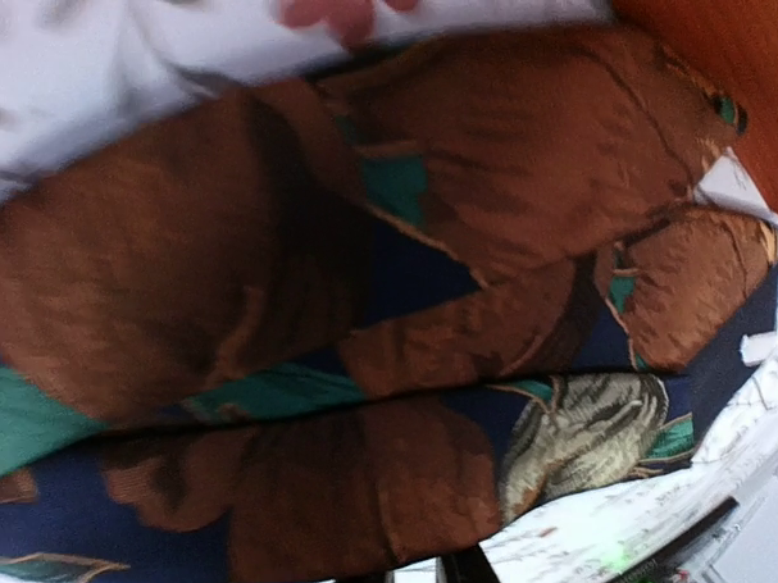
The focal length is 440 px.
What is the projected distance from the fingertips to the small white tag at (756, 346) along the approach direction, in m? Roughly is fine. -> In the pointing direction, the distance still to close between the jaws and the small white tag at (756, 346) is 0.04 meters.
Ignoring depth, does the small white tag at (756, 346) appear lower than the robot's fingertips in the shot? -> No.
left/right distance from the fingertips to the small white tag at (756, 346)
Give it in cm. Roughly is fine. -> I need to move sideways to line up with the small white tag at (756, 346), and the move is 13 centimeters to the right.
